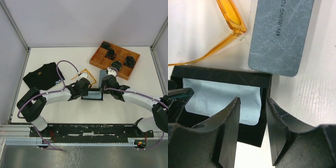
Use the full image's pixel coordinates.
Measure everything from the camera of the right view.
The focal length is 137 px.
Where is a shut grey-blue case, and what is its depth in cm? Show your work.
Location: (281, 35)
Endpoints: (253, 30), (305, 39)
Apparent size = sqrt((305 - 253)^2 + (39 - 30)^2) = 53 px
Real size ≈ 6.4 cm
Depth = focal length * real size / apparent size = 137 * 6.4 / 53 = 16.5 cm
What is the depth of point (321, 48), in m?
0.185
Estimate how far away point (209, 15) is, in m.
0.223
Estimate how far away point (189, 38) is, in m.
0.238
